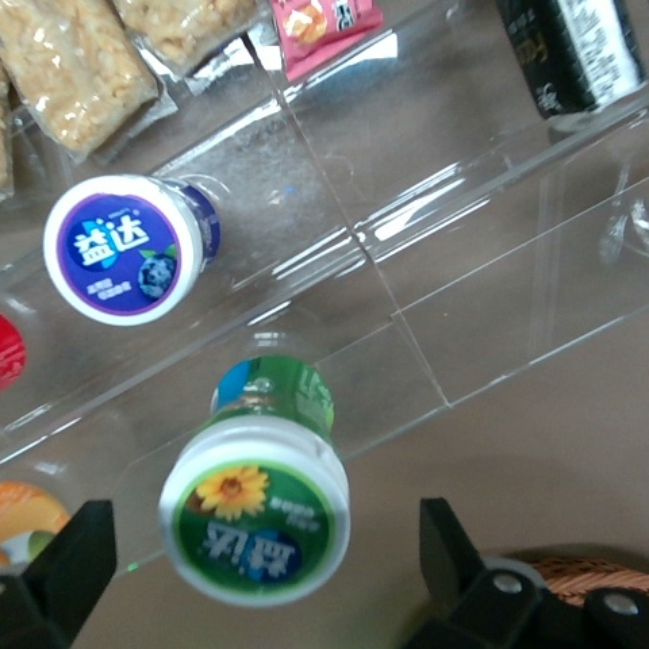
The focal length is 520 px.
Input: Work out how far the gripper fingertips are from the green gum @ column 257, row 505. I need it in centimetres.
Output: 1.3 centimetres
